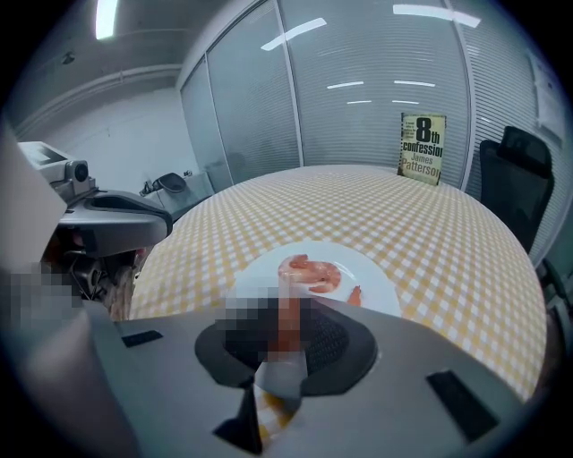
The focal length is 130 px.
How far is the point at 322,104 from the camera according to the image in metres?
0.66

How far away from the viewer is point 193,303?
12.1cm

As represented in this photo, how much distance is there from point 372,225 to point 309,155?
891mm

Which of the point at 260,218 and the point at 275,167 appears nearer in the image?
the point at 260,218

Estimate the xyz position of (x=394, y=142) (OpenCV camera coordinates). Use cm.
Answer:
(59.1, -47.5, 55.9)

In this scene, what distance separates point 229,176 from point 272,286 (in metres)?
1.81

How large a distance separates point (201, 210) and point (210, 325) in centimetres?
42.2

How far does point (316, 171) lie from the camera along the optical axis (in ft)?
1.97

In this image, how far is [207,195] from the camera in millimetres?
2066

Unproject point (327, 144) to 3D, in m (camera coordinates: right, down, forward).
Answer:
(0.263, -0.557, 0.796)

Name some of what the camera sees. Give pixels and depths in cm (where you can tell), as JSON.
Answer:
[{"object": "plate", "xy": [381, 279], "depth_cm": 10.8}, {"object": "book", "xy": [423, 148]}]

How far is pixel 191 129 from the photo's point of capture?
162.7 centimetres

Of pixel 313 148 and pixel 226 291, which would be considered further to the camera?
pixel 313 148

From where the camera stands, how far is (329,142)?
2.566 ft

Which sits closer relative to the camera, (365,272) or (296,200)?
(365,272)

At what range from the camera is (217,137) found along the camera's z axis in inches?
53.83

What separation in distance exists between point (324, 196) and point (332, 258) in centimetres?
21.9

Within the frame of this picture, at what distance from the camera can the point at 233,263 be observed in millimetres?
171
